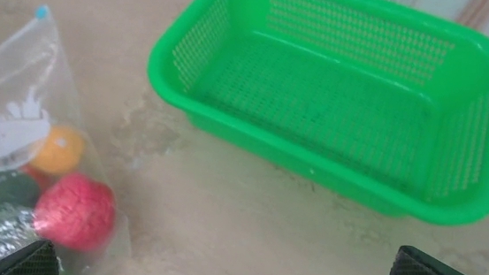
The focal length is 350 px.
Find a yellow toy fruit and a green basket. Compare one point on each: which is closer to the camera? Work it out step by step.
Yellow toy fruit: at (58, 156), depth ~ 32.9 cm
Green basket: at (370, 95), depth ~ 47.8 cm
Depths: 32.9 < 47.8
Closer to the camera: yellow toy fruit
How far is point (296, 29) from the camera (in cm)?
50.6
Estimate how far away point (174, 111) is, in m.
0.466
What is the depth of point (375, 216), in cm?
39.7
